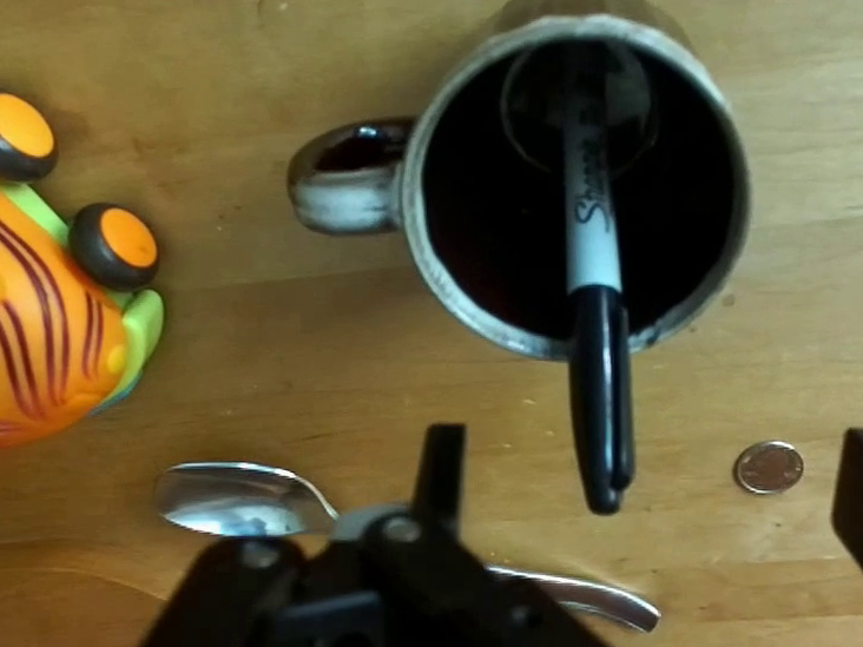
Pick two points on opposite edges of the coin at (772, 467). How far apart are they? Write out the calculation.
Real span ≈ 2.6 cm
Edge pixels: (732, 467), (804, 467)
Span in pixels = 804 − 732 = 72 px
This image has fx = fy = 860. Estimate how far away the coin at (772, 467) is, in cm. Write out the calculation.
Distance = focal length × real span ÷ span in pixels = 860 × 2.6 ÷ 72 = 31.1 cm
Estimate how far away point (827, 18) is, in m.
0.24
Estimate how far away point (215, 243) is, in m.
0.29
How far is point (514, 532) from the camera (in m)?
0.35
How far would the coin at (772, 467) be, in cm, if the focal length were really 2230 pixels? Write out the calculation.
Distance = focal length × real span ÷ span in pixels = 2230 × 2.6 ÷ 72 = 80.5 cm
